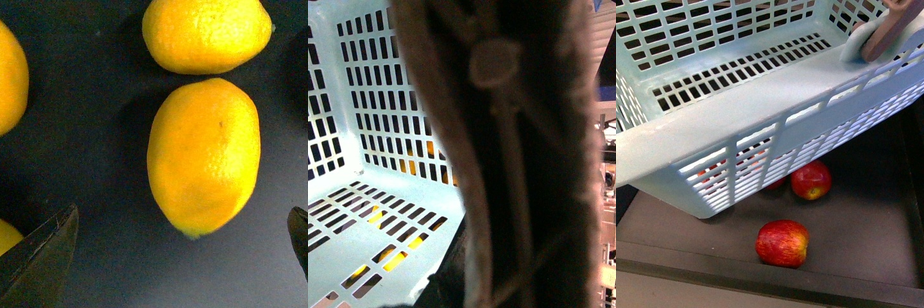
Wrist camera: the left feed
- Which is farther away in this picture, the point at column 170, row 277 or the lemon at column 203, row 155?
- the point at column 170, row 277
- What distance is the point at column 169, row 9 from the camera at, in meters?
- approx. 0.14 meters
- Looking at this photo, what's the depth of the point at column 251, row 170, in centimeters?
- approx. 12 centimeters
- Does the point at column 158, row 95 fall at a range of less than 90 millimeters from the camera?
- nope
